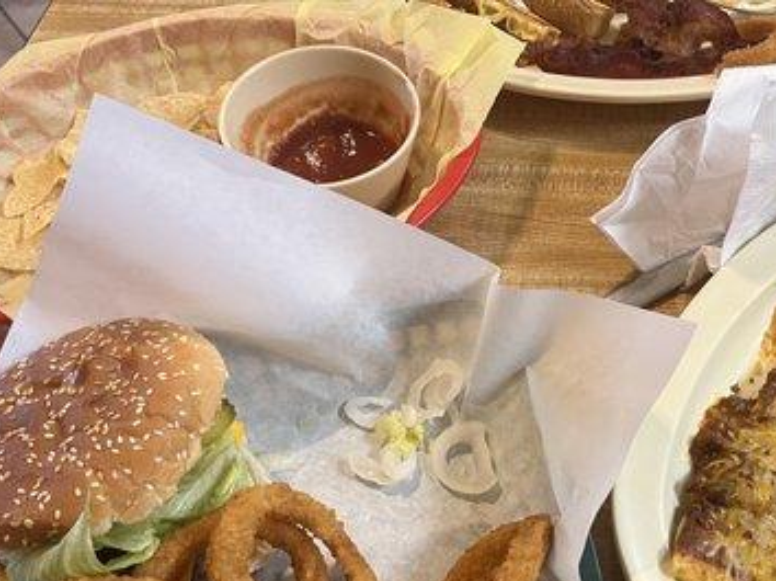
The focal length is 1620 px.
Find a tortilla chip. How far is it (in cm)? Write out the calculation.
Location: (33, 183)
Endpoints: (5, 213), (55, 147)
Size in pixels = sqrt((55 - 5)^2 + (213 - 147)^2) = 83 px
True size: about 4.1 cm
Depth = focal length * true size / size in pixels = 1620 * 4.1 / 83 = 80.0 cm
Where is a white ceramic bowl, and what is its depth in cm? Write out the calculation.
Location: (312, 73)
Endpoints: (242, 75), (413, 141)
Size in pixels = sqrt((413 - 242)^2 + (141 - 75)^2) = 183 px
True size: about 9.1 cm
Depth = focal length * true size / size in pixels = 1620 * 9.1 / 183 = 80.6 cm
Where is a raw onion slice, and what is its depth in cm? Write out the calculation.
Location: (463, 459)
Endpoints: (452, 424), (474, 494)
Size in pixels = sqrt((474 - 452)^2 + (494 - 424)^2) = 73 px
True size: about 3.3 cm
Depth = focal length * true size / size in pixels = 1620 * 3.3 / 73 = 73.2 cm
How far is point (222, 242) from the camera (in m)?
0.71
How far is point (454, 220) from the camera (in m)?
0.83
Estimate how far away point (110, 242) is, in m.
0.72
